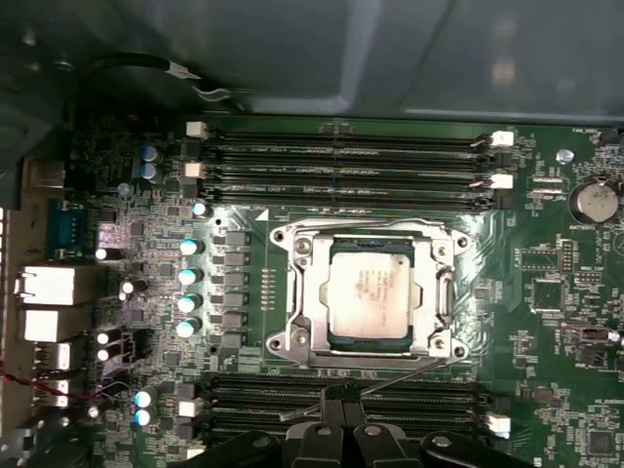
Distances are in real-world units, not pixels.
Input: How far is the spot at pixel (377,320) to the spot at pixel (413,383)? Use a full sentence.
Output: distance from the spot at pixel (377,320) to the spot at pixel (413,383) is roughly 3.8 cm
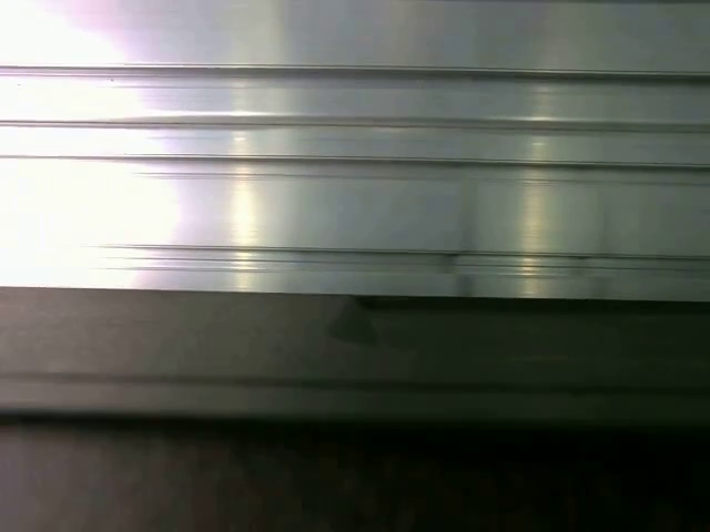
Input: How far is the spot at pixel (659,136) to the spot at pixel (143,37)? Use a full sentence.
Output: distance from the spot at pixel (659,136) to the spot at pixel (143,37) is roughly 22.4 cm
